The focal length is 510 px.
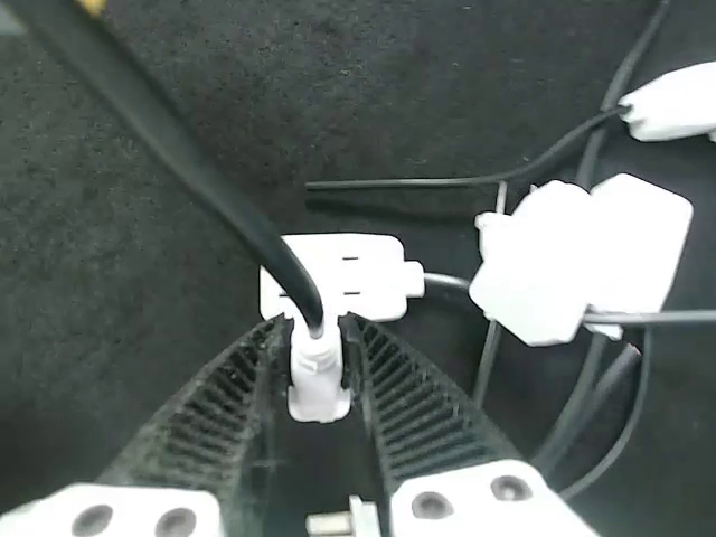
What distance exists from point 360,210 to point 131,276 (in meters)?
0.088

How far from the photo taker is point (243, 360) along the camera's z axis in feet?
0.362

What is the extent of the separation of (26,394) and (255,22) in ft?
0.534

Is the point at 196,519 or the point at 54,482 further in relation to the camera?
the point at 54,482

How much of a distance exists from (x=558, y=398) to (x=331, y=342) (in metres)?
0.114

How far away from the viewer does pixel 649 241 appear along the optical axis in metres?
0.180

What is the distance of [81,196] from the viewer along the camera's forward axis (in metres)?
0.189

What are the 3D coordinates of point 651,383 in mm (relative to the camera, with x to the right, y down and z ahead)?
(115, 47, 195)

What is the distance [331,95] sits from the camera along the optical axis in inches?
7.93

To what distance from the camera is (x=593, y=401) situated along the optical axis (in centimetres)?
18.5

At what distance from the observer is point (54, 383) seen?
0.589ft

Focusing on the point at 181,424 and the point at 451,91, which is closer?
the point at 181,424

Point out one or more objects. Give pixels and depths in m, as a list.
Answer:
- outlet socket [341,285]: 0.172 m
- white two-prong plug [316,386]: 0.124 m

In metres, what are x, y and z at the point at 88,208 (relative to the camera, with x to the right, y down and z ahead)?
(-0.097, -0.019, 0.189)

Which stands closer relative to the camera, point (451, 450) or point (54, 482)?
point (451, 450)

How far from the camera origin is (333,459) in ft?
0.600

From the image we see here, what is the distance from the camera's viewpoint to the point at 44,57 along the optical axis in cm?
19.6

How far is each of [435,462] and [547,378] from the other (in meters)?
0.123
